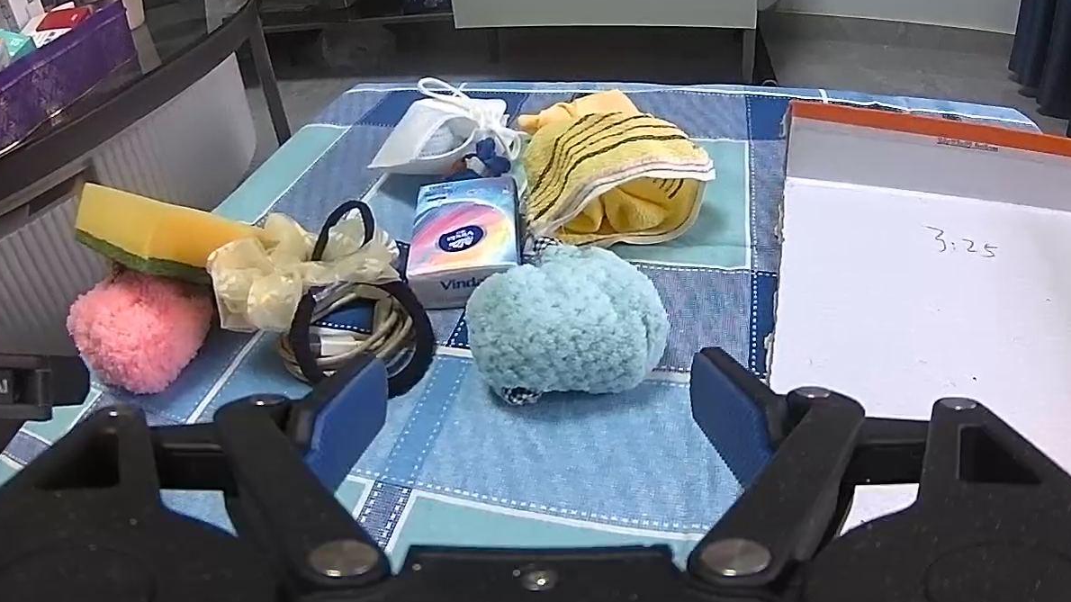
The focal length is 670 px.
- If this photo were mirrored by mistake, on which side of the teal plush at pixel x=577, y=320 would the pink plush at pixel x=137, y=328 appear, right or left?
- Right
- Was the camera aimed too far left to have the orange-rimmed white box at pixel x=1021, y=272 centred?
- Yes
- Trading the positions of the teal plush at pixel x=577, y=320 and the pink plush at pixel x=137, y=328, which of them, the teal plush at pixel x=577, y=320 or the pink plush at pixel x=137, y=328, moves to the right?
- The pink plush
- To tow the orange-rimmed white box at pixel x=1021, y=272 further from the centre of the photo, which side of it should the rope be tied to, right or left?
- Right
